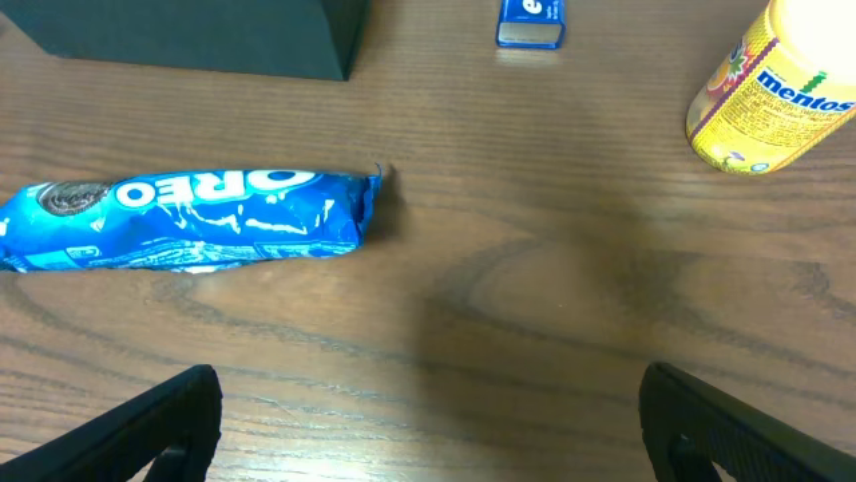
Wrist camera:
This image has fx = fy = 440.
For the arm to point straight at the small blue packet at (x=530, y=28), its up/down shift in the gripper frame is 7.8 cm up.
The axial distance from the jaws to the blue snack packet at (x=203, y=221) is 9.7 cm.
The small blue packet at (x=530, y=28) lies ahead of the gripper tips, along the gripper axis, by 20.8 cm.
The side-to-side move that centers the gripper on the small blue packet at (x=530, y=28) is 6.0 cm to the right.
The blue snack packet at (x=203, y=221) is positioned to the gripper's left.
